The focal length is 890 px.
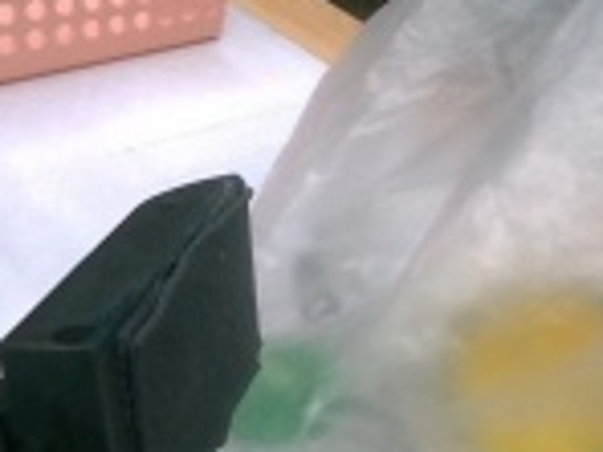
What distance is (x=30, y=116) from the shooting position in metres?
0.444

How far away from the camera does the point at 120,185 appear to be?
0.409 meters

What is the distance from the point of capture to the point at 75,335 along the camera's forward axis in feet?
0.244

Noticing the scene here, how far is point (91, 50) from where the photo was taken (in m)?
0.483

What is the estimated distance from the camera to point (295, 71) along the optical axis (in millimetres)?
521

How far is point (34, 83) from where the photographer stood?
46.7cm

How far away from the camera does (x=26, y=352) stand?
7.3cm
